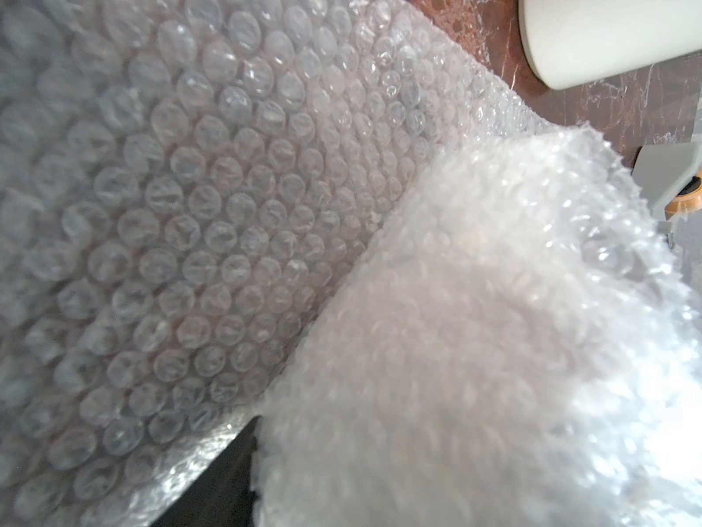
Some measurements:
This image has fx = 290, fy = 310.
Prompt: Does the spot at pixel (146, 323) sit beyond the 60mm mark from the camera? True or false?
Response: true

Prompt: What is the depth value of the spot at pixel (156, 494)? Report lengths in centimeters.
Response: 9.8

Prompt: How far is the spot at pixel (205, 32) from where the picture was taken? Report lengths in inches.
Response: 3.4

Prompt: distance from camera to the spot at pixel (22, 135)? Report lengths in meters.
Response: 0.073

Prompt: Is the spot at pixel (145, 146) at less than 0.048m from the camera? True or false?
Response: false

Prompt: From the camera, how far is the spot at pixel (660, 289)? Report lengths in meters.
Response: 0.056

